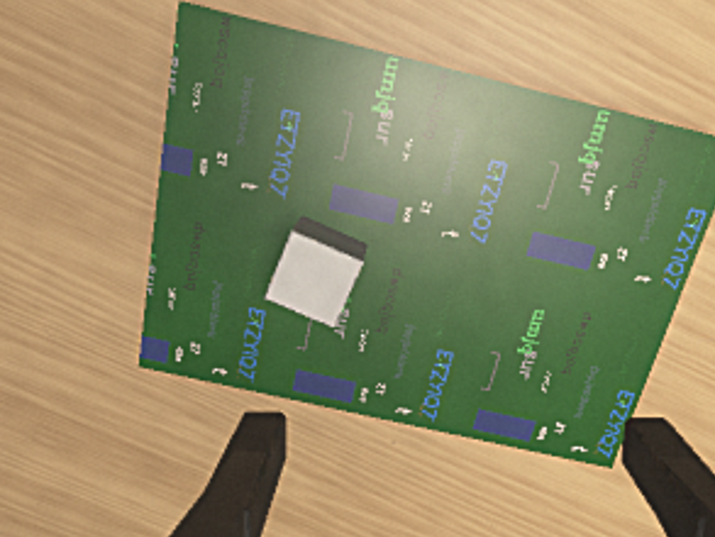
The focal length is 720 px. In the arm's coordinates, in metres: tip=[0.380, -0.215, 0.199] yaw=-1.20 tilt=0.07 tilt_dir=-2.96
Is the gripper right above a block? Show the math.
Block: pixel (316, 272)
Spot straight below the gripper: (436, 289)
Offset right in the picture ≈ -0.039 m
Offset up in the picture ≈ 0.012 m
Picture right, in the arm's axes = (cos(yaw), sin(yaw)) = (cos(-1.20), sin(-1.20)) = (0.362, -0.932)
Picture up, in the arm's axes = (-sin(yaw), cos(yaw)) = (0.932, 0.362)
Move = offset right × picture right + offset up × picture up = -0.039 × (0.362, -0.932) + 0.012 × (0.932, 0.362) = (-0.003, 0.041) m
New position = tip + move = (0.380, -0.215) + (-0.003, 0.041) = (0.377, -0.174) m
Length of the move = √((-0.003)² + 0.041²) = 0.041 m
Lined up (within 0.02 m)? 0.041 ≥ 0.02, so no
